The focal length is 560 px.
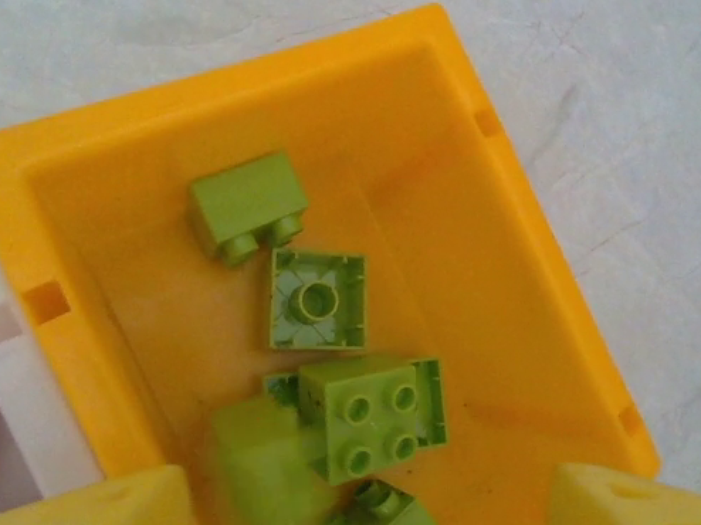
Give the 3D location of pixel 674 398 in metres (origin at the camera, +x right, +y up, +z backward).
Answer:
(0.151, -0.063, -0.252)

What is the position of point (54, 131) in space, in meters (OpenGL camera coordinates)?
(-0.059, 0.026, -0.112)

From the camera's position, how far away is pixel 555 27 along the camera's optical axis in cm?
26.1

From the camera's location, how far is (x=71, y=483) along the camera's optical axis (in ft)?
0.342

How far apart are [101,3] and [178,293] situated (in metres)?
0.105

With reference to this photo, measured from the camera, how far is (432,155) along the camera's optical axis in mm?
164

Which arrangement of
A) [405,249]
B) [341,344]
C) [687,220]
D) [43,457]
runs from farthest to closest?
[687,220], [405,249], [341,344], [43,457]

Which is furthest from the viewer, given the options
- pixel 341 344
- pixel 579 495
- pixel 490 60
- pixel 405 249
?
pixel 490 60

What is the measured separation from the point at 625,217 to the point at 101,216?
22.3 cm

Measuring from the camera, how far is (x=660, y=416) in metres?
0.247

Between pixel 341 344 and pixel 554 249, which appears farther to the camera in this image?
pixel 341 344

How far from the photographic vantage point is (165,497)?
0.083 m

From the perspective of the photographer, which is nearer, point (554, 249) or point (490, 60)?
point (554, 249)

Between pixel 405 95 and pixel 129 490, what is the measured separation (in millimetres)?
119

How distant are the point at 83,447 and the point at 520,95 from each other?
8.69 inches

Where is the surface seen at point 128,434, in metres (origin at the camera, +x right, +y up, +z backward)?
(-0.043, -0.033, -0.107)

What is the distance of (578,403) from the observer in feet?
0.501

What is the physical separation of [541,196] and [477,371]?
0.093 m

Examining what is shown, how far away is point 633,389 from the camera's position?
0.245m

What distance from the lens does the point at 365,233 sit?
211mm

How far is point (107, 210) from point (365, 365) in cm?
8.8

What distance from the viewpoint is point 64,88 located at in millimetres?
190

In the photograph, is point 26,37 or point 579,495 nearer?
point 579,495
